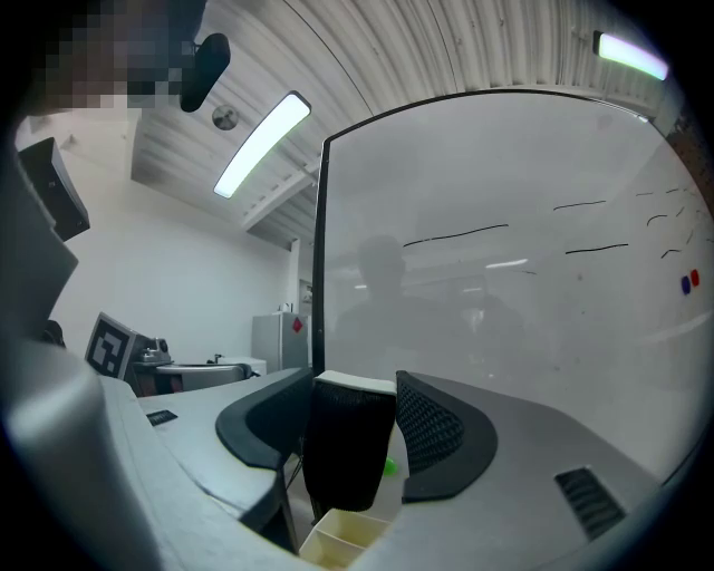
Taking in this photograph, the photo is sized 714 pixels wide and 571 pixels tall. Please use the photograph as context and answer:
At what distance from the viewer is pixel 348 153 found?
0.983 ft

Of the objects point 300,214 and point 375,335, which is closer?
point 375,335

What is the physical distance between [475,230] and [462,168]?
102mm

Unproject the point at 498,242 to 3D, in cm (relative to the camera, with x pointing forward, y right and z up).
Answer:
(15.1, 15.3, 4.5)

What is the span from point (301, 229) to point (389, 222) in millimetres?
2803

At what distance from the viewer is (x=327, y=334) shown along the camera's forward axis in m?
0.215

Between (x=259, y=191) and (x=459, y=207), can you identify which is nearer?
(x=459, y=207)

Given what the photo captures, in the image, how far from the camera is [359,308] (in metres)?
0.204

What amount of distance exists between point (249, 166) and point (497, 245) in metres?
1.647

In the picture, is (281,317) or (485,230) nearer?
(485,230)

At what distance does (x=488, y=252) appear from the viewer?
154 millimetres

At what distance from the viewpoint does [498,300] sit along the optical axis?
14.0 cm

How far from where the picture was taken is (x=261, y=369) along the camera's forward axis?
1.331 metres

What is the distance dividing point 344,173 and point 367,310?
25.7 cm

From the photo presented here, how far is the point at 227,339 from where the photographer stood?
5.710 ft

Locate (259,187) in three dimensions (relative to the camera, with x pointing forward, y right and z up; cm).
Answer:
(175.8, -122.5, 118.5)

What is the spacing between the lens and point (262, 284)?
2312 millimetres

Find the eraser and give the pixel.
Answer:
[348, 446]
